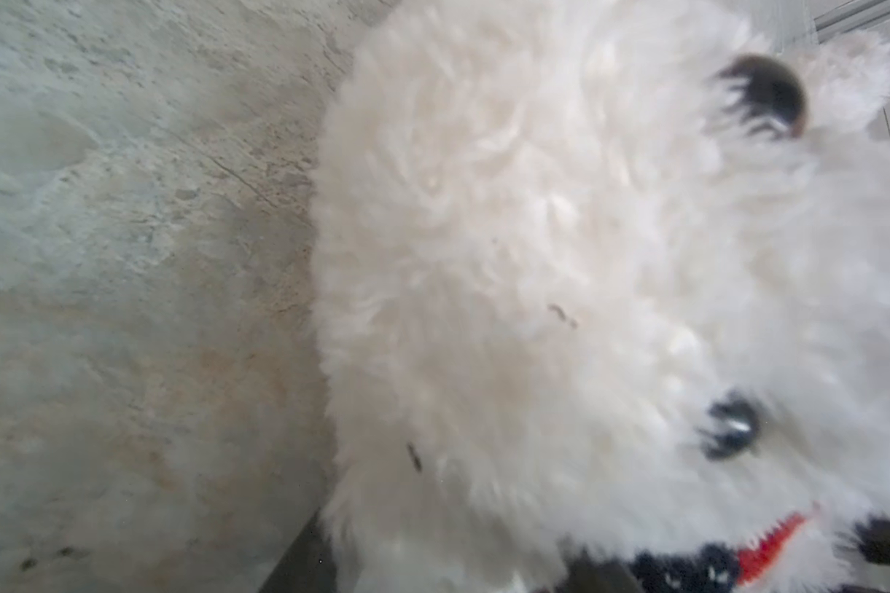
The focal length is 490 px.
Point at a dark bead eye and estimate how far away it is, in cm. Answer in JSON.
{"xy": [773, 97], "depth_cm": 8.3}
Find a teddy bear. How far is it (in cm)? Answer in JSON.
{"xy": [671, 312], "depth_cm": 7.6}
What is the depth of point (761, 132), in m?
0.080
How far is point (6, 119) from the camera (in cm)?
8.7
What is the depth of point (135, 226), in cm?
9.7
